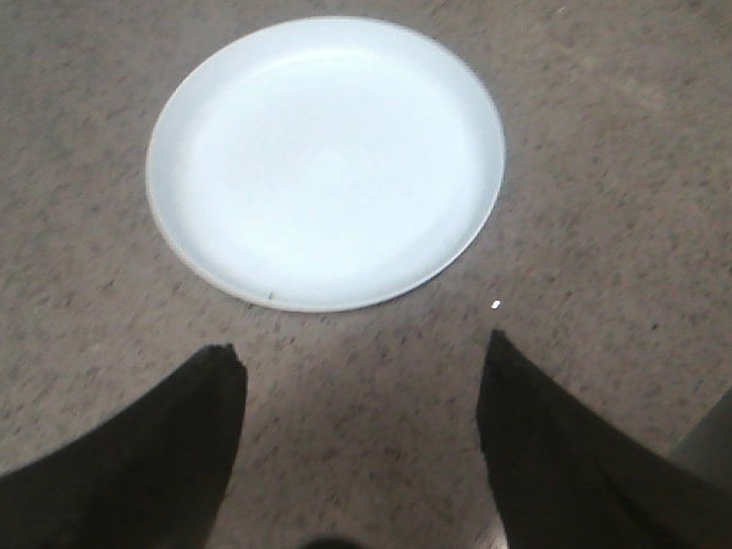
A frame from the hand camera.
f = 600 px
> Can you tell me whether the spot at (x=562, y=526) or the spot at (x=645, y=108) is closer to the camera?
spot at (x=562, y=526)
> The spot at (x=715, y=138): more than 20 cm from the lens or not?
Yep
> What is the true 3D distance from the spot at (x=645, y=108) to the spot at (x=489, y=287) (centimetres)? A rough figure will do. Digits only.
14
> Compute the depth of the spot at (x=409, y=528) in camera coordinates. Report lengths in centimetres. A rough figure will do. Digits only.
25
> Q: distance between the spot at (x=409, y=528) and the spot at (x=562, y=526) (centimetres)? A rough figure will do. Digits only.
18
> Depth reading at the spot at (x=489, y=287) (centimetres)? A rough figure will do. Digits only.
29
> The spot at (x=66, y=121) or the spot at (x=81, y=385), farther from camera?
spot at (x=66, y=121)
